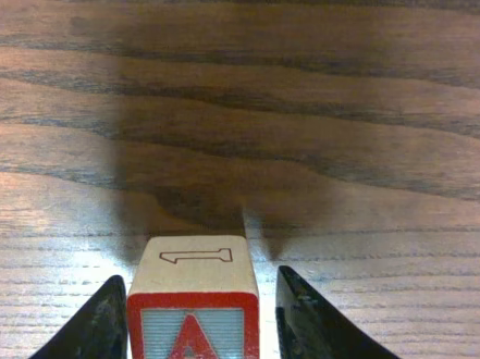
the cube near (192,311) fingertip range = 1.9 centimetres.
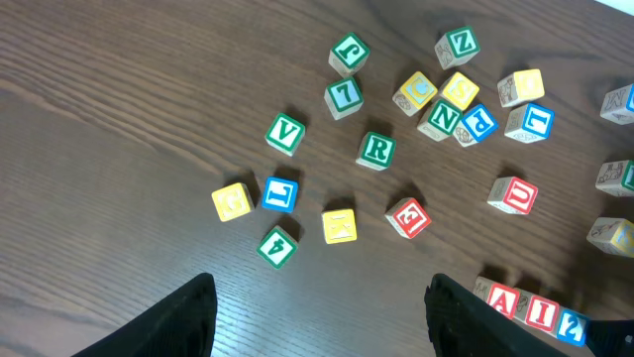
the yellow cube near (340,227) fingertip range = 22.0 centimetres.
